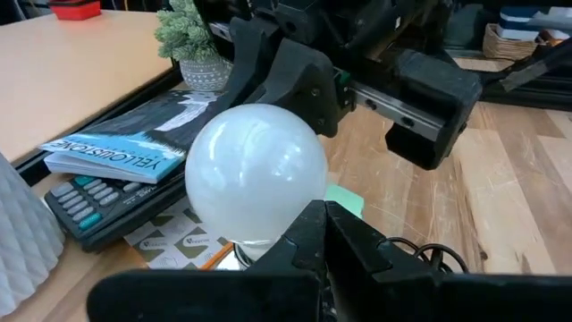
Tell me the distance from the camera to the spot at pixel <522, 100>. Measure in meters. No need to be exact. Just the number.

0.41

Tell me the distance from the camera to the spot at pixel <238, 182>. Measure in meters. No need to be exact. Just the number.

0.11

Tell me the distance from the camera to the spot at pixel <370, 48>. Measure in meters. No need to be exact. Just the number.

0.16

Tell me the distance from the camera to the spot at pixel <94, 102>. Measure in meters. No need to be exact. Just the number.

0.46

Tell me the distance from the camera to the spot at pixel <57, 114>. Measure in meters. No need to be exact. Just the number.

0.43

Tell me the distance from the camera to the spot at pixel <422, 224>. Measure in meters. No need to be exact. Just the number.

0.25

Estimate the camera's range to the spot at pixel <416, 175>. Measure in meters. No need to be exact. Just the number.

0.30

